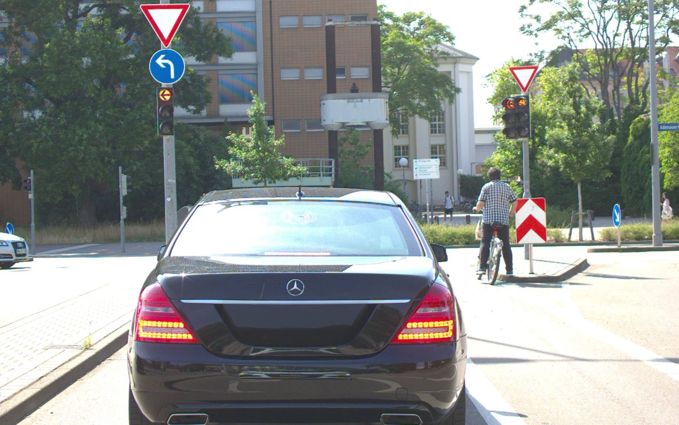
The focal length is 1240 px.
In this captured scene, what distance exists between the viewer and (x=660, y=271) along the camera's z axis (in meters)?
22.4

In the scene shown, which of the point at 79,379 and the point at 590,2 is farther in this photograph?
the point at 590,2

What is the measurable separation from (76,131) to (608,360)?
4970 centimetres

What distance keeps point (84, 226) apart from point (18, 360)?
2150 inches

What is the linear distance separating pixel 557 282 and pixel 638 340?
7.75 m

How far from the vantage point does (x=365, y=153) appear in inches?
2962

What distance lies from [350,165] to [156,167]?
14.6 metres

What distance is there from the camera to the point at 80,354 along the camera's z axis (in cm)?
1065

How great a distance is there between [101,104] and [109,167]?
11.3ft

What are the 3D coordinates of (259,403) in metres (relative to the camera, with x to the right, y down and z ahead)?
(-0.38, 0.91, 5.99)

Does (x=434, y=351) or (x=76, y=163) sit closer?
(x=434, y=351)

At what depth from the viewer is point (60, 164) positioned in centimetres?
5869

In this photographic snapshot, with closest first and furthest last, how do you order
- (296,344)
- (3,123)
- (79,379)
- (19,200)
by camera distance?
(296,344)
(79,379)
(3,123)
(19,200)

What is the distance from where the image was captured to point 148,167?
5975 centimetres

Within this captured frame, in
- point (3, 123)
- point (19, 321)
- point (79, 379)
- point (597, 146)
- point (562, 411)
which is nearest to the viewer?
point (562, 411)

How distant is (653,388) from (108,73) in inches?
2027

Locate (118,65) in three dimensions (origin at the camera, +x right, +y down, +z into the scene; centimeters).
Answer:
(-1052, -694, 5900)

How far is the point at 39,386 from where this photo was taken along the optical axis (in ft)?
29.6

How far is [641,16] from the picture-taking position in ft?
238

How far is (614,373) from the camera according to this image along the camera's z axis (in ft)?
34.0

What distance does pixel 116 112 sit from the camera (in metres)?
59.9

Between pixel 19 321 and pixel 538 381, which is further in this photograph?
pixel 19 321

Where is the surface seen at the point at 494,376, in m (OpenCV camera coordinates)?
(1.29, 1.35, 10.33)
